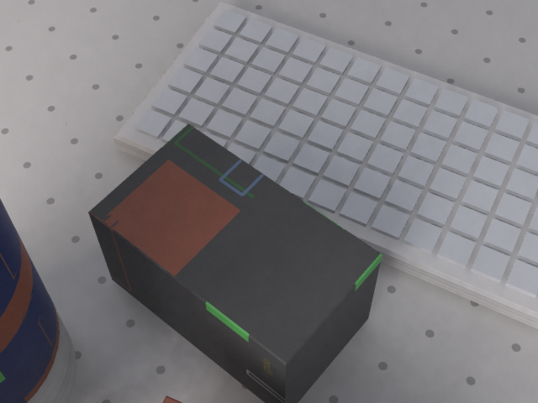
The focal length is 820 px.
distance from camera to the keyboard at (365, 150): 47.3 cm
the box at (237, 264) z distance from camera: 37.2 cm
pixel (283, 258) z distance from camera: 37.4 cm
